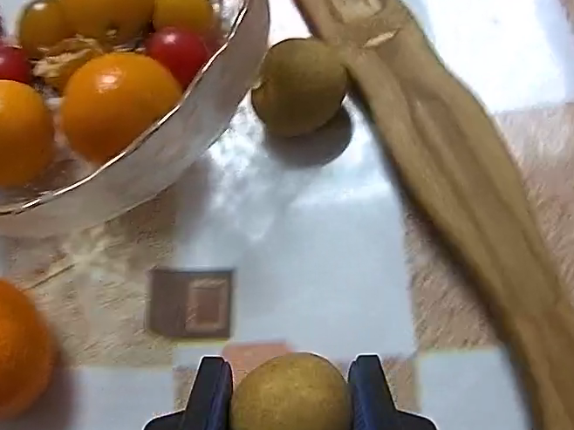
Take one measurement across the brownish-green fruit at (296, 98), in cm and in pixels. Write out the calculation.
Physical span ≈ 2.8 cm
Edges: (283, 136), (317, 40)
Apparent span = √((317 - 283)² + (136 - 40)²) = 102 px
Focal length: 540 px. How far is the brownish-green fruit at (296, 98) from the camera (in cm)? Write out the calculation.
Depth = focal length · physical span / apparent span = 540 · 2.8 / 102 = 14.8 cm
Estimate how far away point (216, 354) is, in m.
0.14
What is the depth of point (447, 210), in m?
0.13
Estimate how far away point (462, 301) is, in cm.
13.1
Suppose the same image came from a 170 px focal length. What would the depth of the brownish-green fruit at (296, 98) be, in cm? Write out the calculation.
Depth = focal length · physical span / apparent span = 170 · 2.8 / 102 = 4.7 cm
